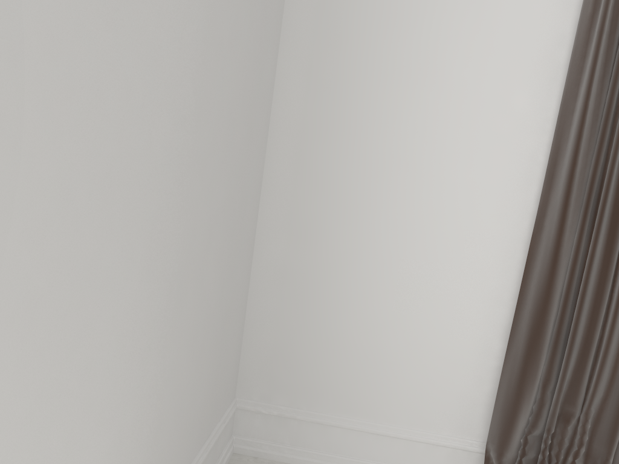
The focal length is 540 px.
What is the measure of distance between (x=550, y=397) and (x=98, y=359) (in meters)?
1.54

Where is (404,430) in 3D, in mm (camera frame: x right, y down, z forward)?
(353, 740, 1998)

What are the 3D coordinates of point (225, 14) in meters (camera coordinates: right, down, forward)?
(-0.20, -0.52, 1.29)

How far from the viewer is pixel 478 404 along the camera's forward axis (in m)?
1.96

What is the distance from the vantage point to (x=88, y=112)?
29.8 inches

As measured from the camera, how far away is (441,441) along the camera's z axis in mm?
1981

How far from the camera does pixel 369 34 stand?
1905mm

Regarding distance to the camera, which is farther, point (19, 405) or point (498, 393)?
point (498, 393)

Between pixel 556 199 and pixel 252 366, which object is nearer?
pixel 556 199

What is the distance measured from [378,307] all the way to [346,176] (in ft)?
1.63

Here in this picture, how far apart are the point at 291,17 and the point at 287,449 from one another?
1610 mm

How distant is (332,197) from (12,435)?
4.64 ft

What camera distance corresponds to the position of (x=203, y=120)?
124 cm

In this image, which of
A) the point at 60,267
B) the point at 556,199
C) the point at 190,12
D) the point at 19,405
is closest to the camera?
the point at 19,405

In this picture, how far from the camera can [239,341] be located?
6.57 feet

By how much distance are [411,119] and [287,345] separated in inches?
37.5

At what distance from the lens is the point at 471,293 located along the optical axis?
193 centimetres

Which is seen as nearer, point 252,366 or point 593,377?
point 593,377

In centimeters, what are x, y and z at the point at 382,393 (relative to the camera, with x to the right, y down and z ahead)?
(27, 60, 200)

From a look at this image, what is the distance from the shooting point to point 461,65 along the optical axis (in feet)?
6.15

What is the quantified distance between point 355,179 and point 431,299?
52cm

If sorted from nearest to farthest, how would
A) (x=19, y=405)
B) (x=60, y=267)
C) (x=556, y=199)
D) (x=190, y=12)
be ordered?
(x=19, y=405) < (x=60, y=267) < (x=190, y=12) < (x=556, y=199)

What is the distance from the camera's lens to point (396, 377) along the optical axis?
199cm
